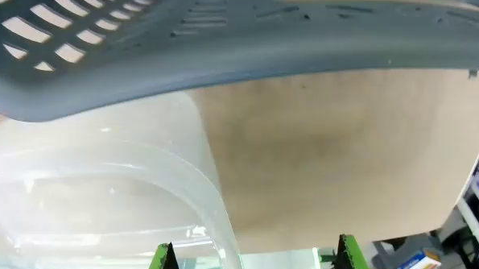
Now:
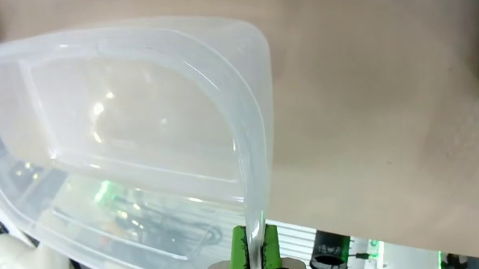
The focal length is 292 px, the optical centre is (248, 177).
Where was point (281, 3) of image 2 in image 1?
out of view
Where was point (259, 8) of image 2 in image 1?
out of view
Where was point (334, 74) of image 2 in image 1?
out of view
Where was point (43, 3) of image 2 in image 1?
out of view
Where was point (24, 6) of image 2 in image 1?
out of view
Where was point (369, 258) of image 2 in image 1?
out of view
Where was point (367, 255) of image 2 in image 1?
out of view
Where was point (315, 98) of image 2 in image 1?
out of view
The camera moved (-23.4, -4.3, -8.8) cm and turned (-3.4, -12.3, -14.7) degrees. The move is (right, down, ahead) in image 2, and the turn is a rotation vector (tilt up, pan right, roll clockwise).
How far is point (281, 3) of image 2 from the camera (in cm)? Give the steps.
Match in image 1: out of view, so can't triangulate
Estimated depth ≈ 22.4 cm
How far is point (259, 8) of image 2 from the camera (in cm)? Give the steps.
Match in image 1: out of view, so can't triangulate
Estimated depth ≈ 23.2 cm
